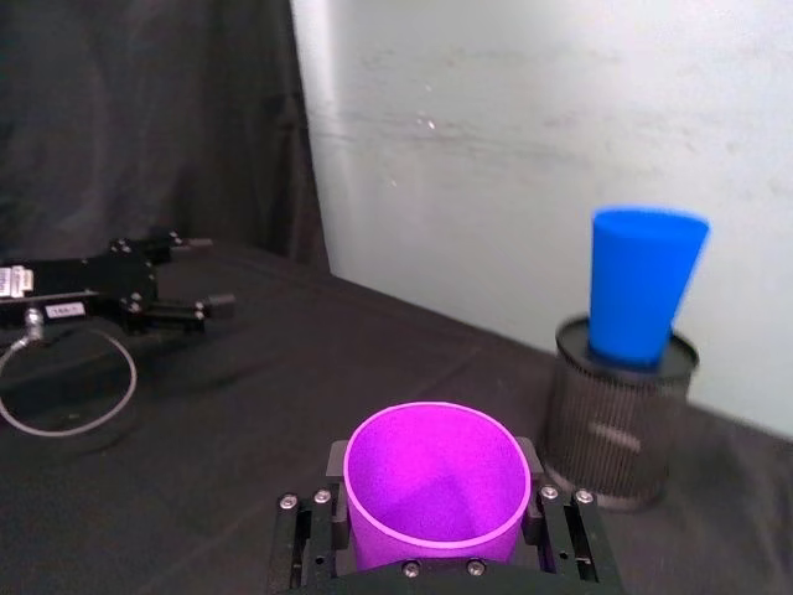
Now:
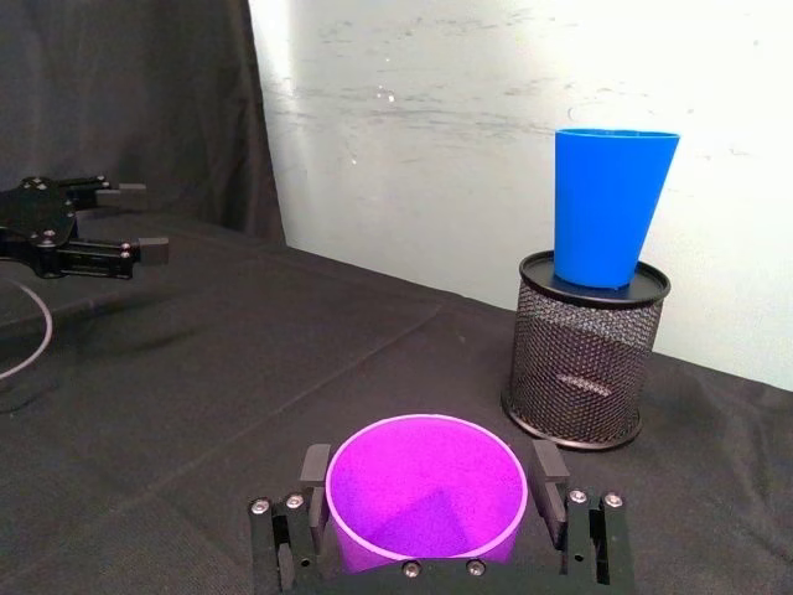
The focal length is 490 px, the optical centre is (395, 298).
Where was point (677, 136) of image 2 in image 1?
[706, 226]
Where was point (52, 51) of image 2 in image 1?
[120, 93]
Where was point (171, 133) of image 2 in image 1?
[223, 161]
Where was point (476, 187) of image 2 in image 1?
[514, 213]
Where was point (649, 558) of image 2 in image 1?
out of view
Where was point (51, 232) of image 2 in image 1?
[137, 295]
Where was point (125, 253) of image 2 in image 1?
[199, 313]
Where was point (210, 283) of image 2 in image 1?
[263, 316]
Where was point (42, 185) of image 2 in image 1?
[127, 247]
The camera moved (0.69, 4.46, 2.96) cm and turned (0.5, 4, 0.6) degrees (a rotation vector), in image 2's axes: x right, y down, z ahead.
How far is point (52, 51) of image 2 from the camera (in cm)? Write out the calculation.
Match in image 1: (120, 93)
Lens distortion: small
Corrected for the turn = (120, 93) rotated by (-0.5, -4, -0.6) degrees = (72, 92)
Parallax in y = 92 − 51 = 41 px
Pixels from centre = 92 − 298 = -206 px
Depth = (focal length × move down − pixels from centre × move ahead) / parallax = (490 × 4.46 − (-206) × 2.96) / 41 = (2185.4 − (-609.76)) / 41 = 2795.16 / 41 = 68.2 cm
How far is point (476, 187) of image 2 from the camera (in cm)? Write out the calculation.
Match in image 1: (514, 213)
Lens distortion: small
Corrected for the turn = (514, 213) rotated by (-0.5, -4, -0.6) degrees = (477, 218)
Parallax in y = 218 − 187 = 31 px
Pixels from centre = 218 − 298 = -80 px
Depth = (focal length × move down − pixels from centre × move ahead) / parallax = (490 × 4.46 − (-80) × 2.96) / 31 = (2185.4 − (-236.8)) / 31 = 2422.2 / 31 = 78.1 cm
